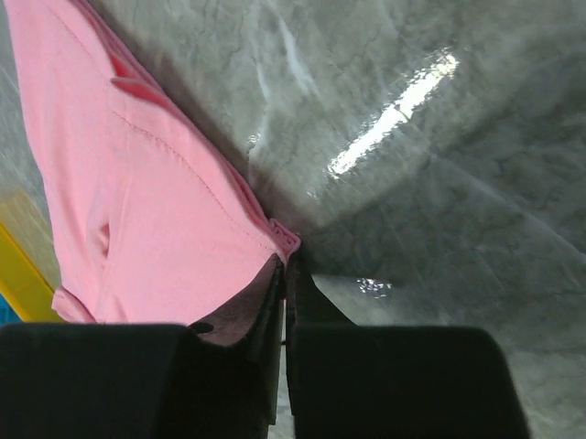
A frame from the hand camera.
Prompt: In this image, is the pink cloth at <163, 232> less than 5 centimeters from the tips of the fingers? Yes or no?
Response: No.

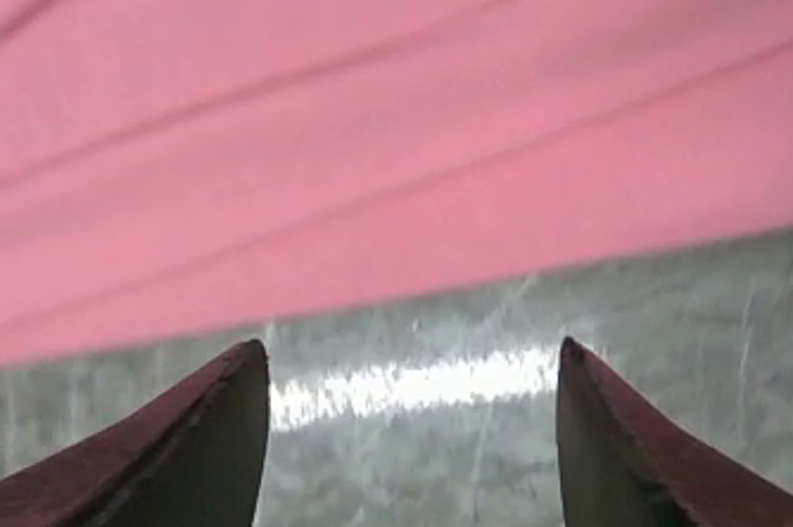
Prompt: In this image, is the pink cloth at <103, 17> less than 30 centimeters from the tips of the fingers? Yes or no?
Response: Yes.

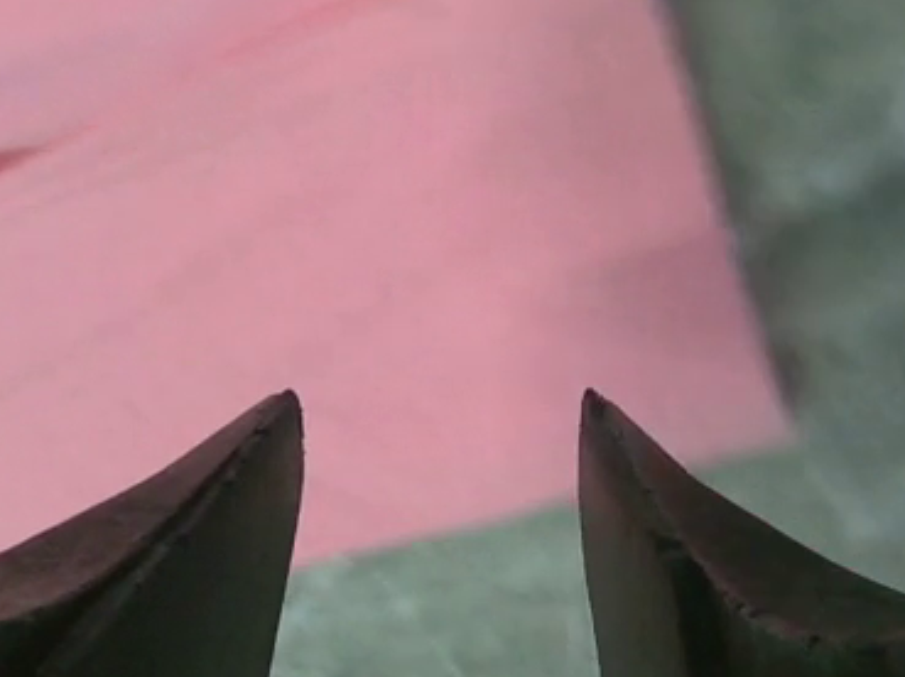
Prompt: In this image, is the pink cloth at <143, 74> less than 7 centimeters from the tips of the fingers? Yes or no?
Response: No.

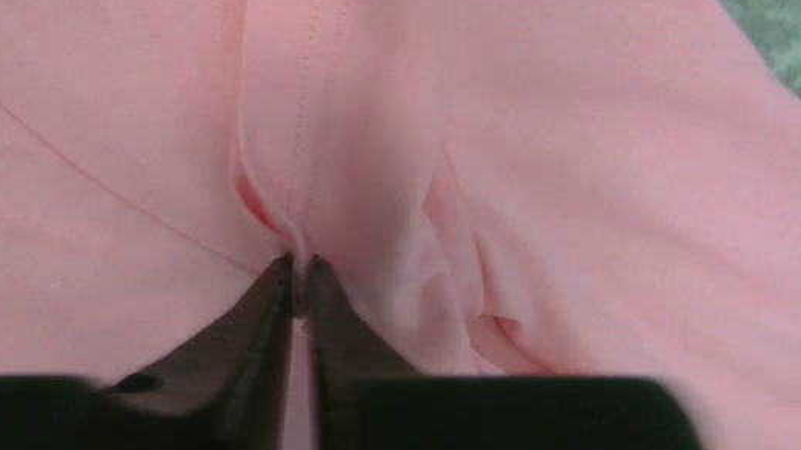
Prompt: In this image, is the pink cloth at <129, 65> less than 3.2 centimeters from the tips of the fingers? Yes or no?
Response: No.

